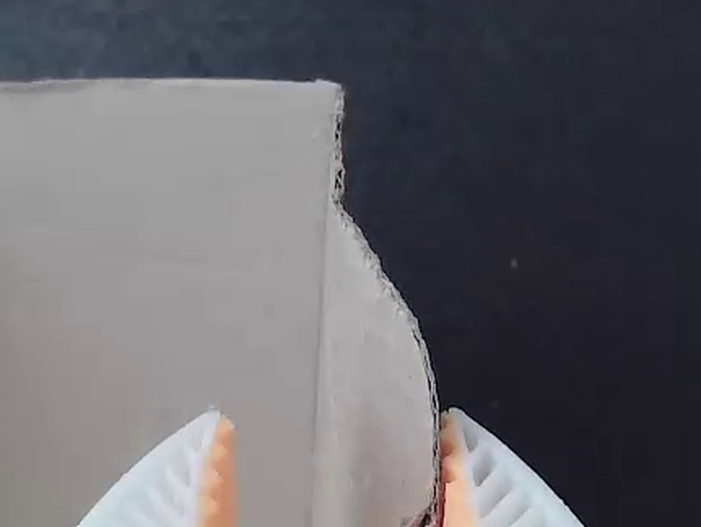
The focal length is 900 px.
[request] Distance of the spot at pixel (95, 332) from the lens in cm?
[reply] It's about 19.7 cm away.
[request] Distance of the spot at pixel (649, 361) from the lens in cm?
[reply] It's about 26.4 cm away.
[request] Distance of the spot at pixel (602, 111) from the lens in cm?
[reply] It's about 28.4 cm away.
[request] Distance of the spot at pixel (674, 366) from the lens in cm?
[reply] It's about 26.1 cm away.
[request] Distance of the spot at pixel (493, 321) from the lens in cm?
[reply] It's about 28.3 cm away.
